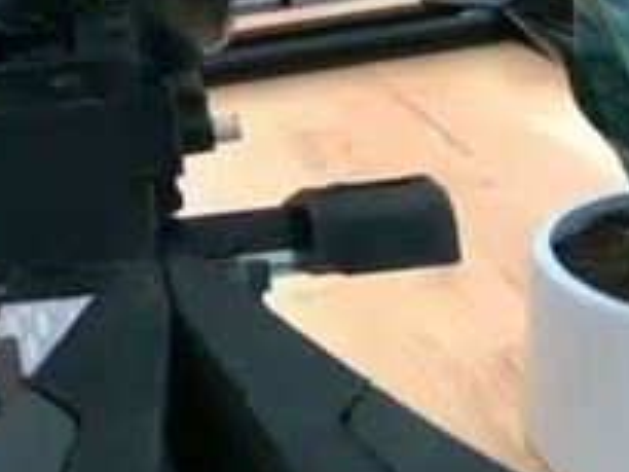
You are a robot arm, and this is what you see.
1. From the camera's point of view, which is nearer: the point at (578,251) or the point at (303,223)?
Comparing the point at (578,251) and the point at (303,223), the smaller distance from the camera belongs to the point at (303,223).
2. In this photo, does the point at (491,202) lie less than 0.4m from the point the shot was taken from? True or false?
false
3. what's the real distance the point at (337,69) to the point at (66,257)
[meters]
The point at (66,257) lies at a distance from the point at (337,69) of about 0.579m.
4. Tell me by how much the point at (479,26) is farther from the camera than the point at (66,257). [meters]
The distance from the camera to the point at (479,26) minus the distance to the point at (66,257) comes out to 0.596m.
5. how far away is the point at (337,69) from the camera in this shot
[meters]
Along the camera's viewing axis, the point at (337,69) is 0.746m out.
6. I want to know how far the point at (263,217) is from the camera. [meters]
Along the camera's viewing axis, the point at (263,217) is 0.251m out.
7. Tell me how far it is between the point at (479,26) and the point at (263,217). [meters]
The estimated distance from the point at (263,217) to the point at (479,26) is 0.565m.
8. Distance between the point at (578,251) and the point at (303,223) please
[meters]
In the real scene, the point at (578,251) and the point at (303,223) are separated by 0.154m, point to point.
